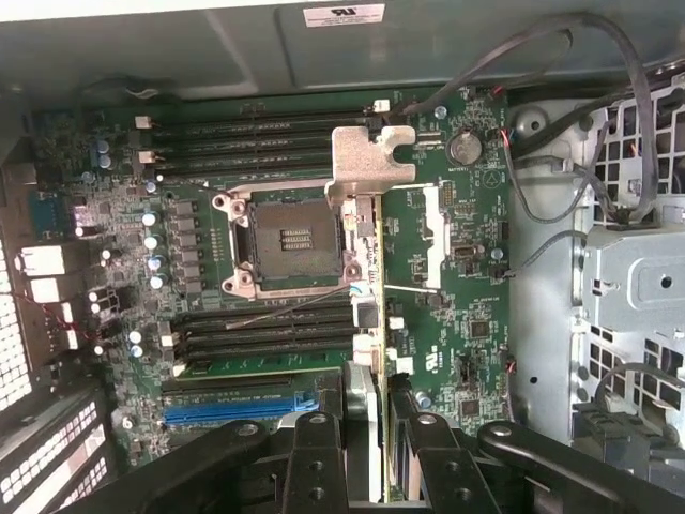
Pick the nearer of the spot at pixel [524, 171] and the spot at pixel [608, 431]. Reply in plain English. The spot at pixel [608, 431] is closer.
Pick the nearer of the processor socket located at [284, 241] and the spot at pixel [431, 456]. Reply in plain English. The spot at pixel [431, 456] is closer.
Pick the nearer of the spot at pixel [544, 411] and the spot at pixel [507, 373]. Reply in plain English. The spot at pixel [507, 373] is closer.
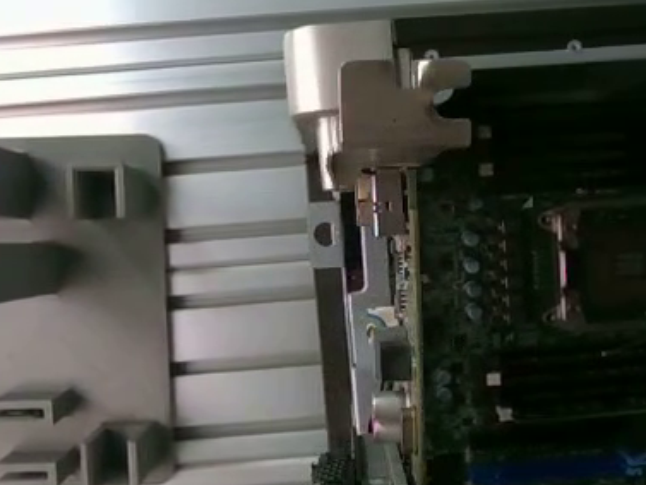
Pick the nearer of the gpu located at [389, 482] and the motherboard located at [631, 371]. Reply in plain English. The gpu is closer.
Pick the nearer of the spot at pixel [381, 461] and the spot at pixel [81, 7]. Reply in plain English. The spot at pixel [381, 461] is closer.
